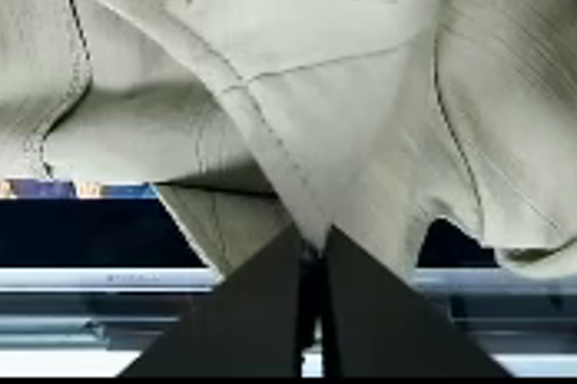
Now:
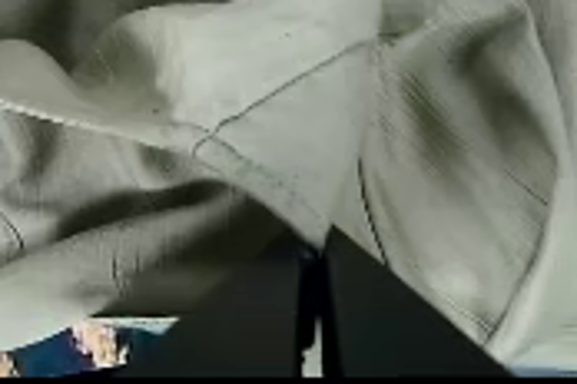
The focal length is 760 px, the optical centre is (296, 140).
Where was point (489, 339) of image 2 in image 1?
[564, 247]
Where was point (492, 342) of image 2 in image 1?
[568, 252]
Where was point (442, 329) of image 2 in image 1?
on the gripper
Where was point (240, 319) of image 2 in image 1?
on the gripper
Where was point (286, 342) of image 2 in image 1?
on the gripper
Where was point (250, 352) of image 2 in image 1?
on the gripper
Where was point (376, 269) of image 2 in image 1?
on the gripper
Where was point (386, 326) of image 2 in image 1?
on the gripper
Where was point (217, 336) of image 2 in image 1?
on the gripper
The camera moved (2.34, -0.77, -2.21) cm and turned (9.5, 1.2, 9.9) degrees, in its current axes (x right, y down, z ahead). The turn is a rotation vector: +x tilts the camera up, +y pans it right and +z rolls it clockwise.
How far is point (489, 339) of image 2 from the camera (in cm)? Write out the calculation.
Match in image 1: (564, 247)
Lens distortion: small
Corrected for the turn = (564, 247) rotated by (-9.5, -1.2, -9.9) degrees = (580, 329)
Parallax in x = 580 - 489 = 91 px
Pixels from centre = 580 - 296 = 284 px
Depth = (focal length * move right - pixels from centre * move ahead) / parallax = (760 * 2.34 - 284 * (-2.21)) / 91 = (1778.4 - (-627.64)) / 91 = 2406.04 / 91 = 26.4 cm
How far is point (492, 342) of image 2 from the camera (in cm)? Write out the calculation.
Match in image 1: (568, 252)
Lens distortion: small
Corrected for the turn = (568, 252) rotated by (-9.5, -1.2, -9.9) degrees = (586, 334)
Parallax in x = 586 - 492 = 94 px
Pixels from centre = 586 - 296 = 290 px
Depth = (focal length * move right - pixels from centre * move ahead) / parallax = (760 * 2.34 - 290 * (-2.21)) / 94 = (1778.4 - (-640.9)) / 94 = 2419.3 / 94 = 25.7 cm
